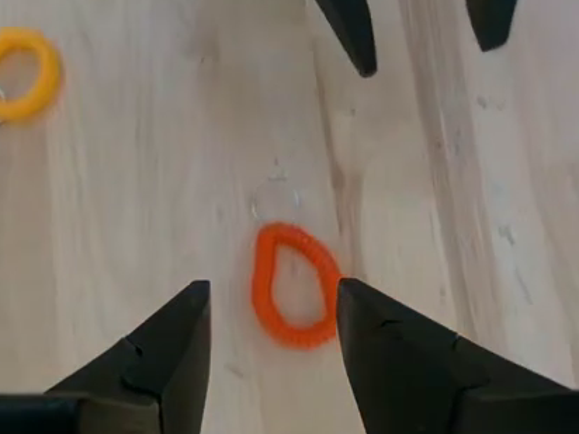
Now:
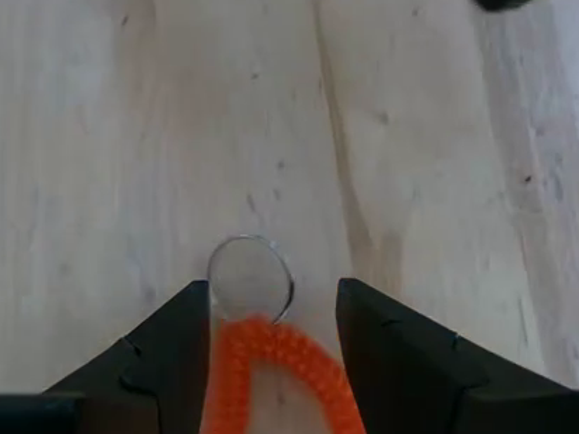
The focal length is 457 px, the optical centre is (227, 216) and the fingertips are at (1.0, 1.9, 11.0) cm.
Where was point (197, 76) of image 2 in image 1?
[244, 91]
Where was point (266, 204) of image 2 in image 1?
[285, 161]
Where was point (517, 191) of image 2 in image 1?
[433, 152]
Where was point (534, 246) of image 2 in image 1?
[441, 184]
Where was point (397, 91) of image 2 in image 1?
[361, 94]
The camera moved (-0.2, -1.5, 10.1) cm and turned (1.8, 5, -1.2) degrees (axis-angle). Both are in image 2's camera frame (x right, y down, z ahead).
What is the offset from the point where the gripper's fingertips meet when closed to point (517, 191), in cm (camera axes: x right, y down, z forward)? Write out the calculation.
Match in image 1: (433, 152)
Lens distortion: small
With the camera's turn undone = (433, 152) rotated by (-1.8, -5, 1.2) degrees = (387, 172)
Parallax in x = 387 - 517 = -130 px
Pixels from centre = 387 - 227 = 160 px
Depth = (focal length * move right - pixels from centre * move ahead) / parallax = (457 * (-0.2) - 160 * 10.1) / (-130) = (-91.4 - 1616) / (-130) = -1707.4 / (-130) = 13.1 cm
Right of the camera = (x - centre x) * depth / focal length = (517 - 227) * 13.1 / 457 = 8.3 cm
Down from the camera = (y - centre y) * depth / focal length = (191 - 216) * 13.1 / 457 = -0.7 cm
Offset = (right, down, depth) - fingertips = (8.3, -0.7, 13.1) - (1.0, 1.9, 11.0) = (7.3, -2.6, 2.1) cm
Between the fingers? no
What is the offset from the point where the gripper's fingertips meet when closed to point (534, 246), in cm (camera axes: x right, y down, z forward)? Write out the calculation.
Match in image 1: (441, 184)
Lens distortion: small
With the camera's turn undone = (441, 184) rotated by (-1.8, -5, 1.2) degrees = (394, 203)
Parallax in x = 394 - 534 = -140 px
Pixels from centre = 394 - 227 = 167 px
Depth = (focal length * move right - pixels from centre * move ahead) / parallax = (457 * (-0.2) - 167 * 10.1) / (-140) = (-91.4 - 1686.7) / (-140) = -1778.1 / (-140) = 12.7 cm
Right of the camera: about 8.7 cm
Down from the camera: about 0.8 cm
Offset = (right, down, depth) - fingertips = (8.7, 0.8, 12.7) - (1.0, 1.9, 11.0) = (7.7, -1.1, 1.7) cm
Between the fingers? no
